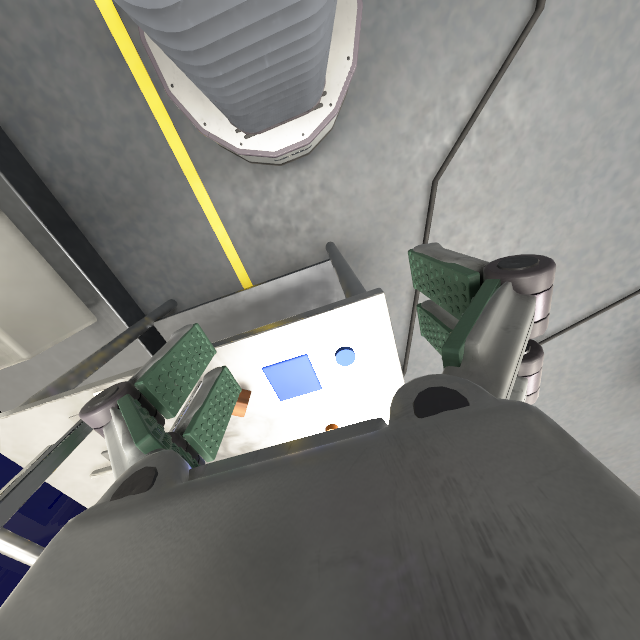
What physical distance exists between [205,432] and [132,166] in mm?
1295

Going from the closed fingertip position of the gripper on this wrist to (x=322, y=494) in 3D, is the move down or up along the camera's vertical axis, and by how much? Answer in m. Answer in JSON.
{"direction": "down", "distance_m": 0.018}

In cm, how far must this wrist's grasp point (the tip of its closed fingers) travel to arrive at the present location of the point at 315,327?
31.1

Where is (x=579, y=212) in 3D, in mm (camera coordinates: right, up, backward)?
(1246, 516, -1119)

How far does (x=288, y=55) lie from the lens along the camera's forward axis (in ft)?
1.328

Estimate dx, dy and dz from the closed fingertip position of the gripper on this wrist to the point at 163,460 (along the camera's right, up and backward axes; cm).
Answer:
(-2.8, -2.3, 8.3)

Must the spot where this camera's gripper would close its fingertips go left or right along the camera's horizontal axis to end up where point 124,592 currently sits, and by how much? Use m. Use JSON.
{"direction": "left", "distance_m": 0.020}

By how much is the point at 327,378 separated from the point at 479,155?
117.0 centimetres

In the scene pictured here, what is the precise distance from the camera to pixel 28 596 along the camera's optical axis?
0.031 meters

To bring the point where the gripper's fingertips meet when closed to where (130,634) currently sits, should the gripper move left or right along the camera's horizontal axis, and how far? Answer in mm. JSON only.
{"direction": "left", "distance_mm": 16}

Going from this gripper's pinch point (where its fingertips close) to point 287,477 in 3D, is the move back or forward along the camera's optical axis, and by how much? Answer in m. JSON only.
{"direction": "back", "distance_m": 0.096}

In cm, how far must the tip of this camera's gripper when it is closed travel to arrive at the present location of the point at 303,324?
30.8

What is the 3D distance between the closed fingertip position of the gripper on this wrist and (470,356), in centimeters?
8.8

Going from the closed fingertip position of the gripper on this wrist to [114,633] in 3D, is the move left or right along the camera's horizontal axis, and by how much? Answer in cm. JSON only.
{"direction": "left", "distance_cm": 1.8}

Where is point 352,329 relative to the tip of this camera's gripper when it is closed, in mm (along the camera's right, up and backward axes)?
(66, -14, -317)

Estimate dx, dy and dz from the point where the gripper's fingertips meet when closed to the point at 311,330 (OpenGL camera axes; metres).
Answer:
(-0.013, -0.015, -0.314)

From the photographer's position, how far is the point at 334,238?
1115 millimetres

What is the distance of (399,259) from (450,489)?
49.48 inches

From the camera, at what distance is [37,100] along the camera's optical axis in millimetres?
847

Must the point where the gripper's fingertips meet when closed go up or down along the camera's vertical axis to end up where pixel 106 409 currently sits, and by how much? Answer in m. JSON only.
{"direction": "down", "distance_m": 0.024}
